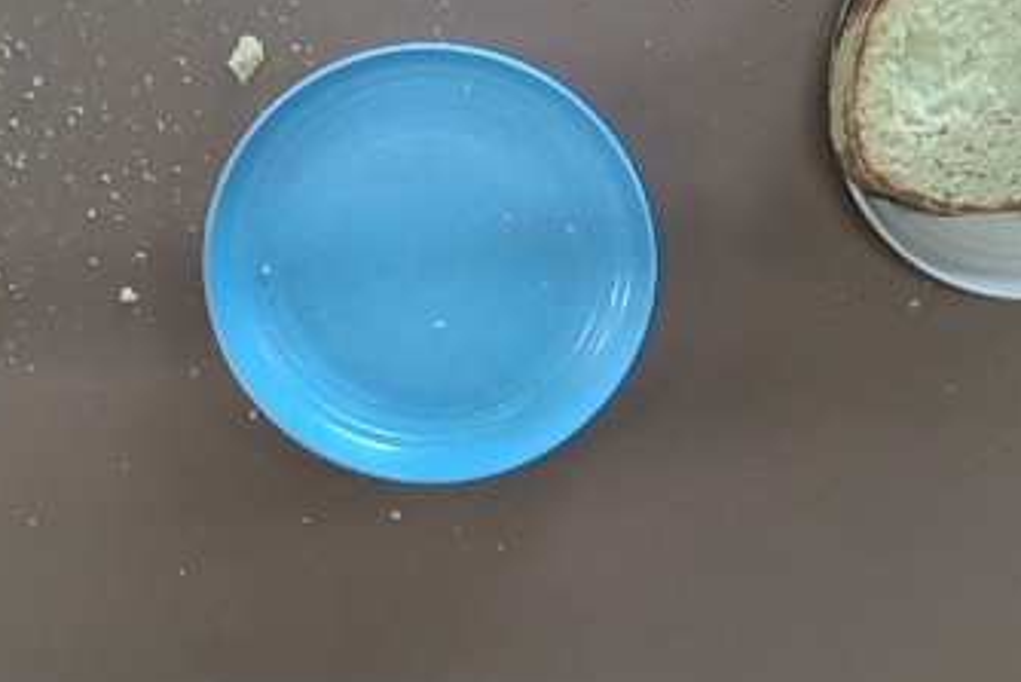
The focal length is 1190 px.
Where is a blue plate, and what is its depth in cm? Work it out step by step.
Position in the image: (432, 264)
Opposite edges: (206, 263), (655, 263)
Apparent size = 655 - 206 = 449 px
Actual size ≈ 19.7 cm
Distance = focal length × actual size / apparent size = 1190 × 19.7 / 449 = 52.2 cm
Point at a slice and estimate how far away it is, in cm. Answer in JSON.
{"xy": [988, 68], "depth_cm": 48.6}
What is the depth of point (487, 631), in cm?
59.0
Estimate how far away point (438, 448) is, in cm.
54.8
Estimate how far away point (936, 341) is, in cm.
55.3
